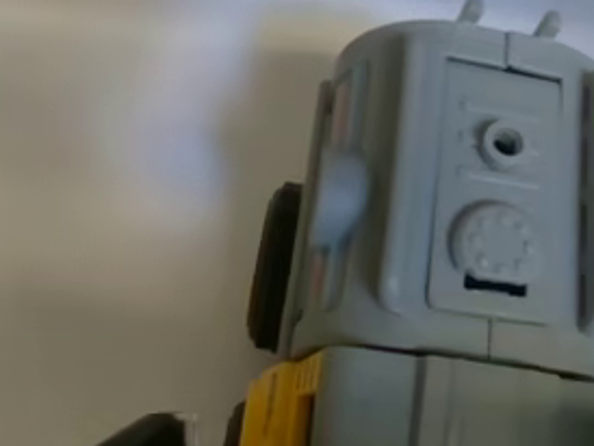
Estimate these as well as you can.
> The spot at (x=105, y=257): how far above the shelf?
0.0 inches
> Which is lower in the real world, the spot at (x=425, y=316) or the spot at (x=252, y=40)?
the spot at (x=252, y=40)
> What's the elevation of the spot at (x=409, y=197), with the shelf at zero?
2.6 inches
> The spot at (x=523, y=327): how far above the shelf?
2.6 inches
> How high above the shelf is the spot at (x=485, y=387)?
2.6 inches
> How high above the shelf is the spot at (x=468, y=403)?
2.6 inches
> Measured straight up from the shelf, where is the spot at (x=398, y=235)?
2.6 inches
